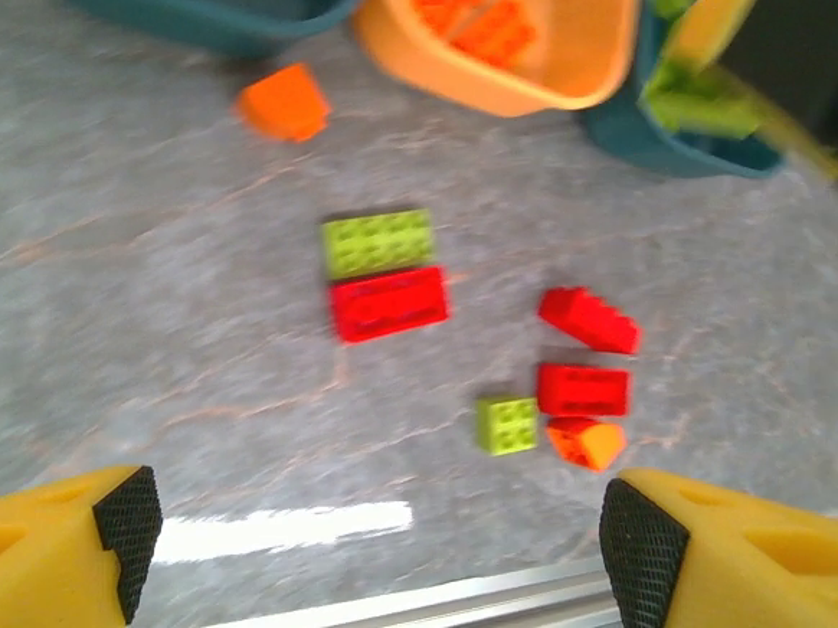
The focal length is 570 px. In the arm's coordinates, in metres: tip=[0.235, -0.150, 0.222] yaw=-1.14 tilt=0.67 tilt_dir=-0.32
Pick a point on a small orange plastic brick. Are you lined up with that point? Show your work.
Small orange plastic brick: at (285, 105)
Spot straight below the gripper: (184, 364)
Gap right in the picture ≈ 0.043 m
Gap up in the picture ≈ 0.125 m
Picture right, in the arm's axes = (cos(yaw), sin(yaw)) = (cos(-1.14), sin(-1.14)) = (0.418, -0.909)
Picture up, in the arm's axes = (-sin(yaw), cos(yaw)) = (0.909, 0.418)
Move = gap right × picture right + gap up × picture up = 0.043 × (0.418, -0.909) + 0.125 × (0.909, 0.418) = (0.132, 0.013) m
Target = tip + move = (0.235, -0.150) + (0.132, 0.013) = (0.367, -0.137) m
Distance to move = √(0.132² + 0.013²) = 0.133 m
Lined up (within 0.02 m)? 0.133 ≥ 0.02, so no
